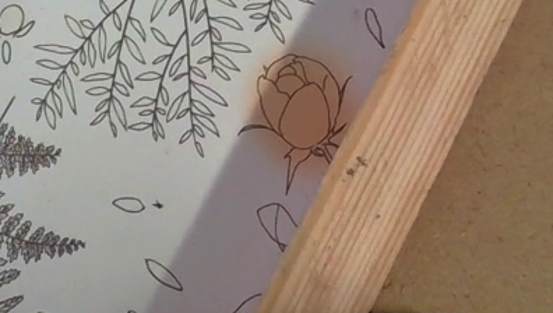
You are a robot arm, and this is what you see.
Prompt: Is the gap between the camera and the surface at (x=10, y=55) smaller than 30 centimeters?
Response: yes

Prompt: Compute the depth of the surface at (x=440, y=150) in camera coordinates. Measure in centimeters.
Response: ~10.5 centimeters

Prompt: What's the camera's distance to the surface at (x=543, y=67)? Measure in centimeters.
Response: ~11.4 centimeters

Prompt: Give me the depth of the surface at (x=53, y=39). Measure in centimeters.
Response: ~12.4 centimeters

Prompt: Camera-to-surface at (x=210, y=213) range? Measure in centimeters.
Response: ~11.7 centimeters

